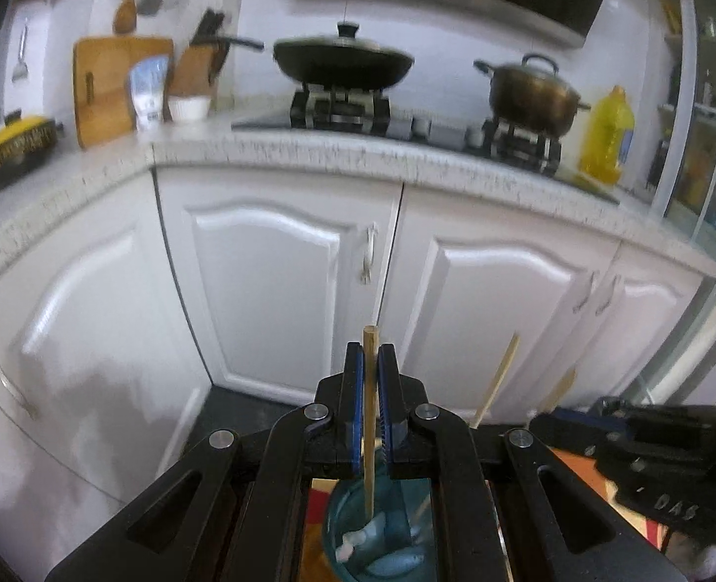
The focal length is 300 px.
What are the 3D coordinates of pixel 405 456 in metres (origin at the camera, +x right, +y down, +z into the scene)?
(0.011, 0.041, 0.067)

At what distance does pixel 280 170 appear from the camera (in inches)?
16.68

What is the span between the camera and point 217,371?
2.598 feet

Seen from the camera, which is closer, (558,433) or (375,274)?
(558,433)

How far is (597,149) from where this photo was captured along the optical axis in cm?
68.1

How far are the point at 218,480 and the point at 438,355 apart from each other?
628 mm

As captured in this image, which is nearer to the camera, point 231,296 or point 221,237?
point 221,237

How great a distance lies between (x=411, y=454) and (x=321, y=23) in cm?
105.5

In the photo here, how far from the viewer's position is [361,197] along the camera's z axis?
44.1 centimetres

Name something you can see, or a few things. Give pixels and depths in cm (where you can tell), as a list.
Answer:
- teal translucent utensil holder (343, 527): 15.6 cm
- slim round wooden chopstick (369, 432)

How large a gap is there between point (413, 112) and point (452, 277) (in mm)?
617

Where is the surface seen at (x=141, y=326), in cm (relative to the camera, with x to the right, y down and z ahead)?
(-42.9, 7.4, 48.9)

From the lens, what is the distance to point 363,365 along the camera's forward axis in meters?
0.109

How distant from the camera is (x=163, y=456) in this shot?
1.815 feet

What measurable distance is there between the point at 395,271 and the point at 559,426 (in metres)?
0.416

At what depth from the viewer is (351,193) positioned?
43.9 centimetres

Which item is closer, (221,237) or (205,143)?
(205,143)

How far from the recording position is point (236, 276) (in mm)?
567
